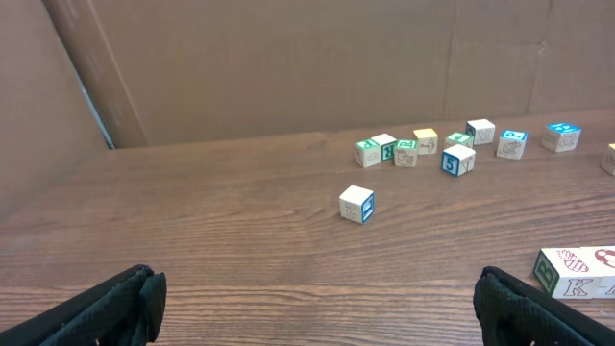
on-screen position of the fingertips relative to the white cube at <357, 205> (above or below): below
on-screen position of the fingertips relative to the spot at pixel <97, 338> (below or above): above
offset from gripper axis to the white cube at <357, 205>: right: 56 millimetres / down: 115 millimetres
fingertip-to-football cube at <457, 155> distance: 378 millimetres
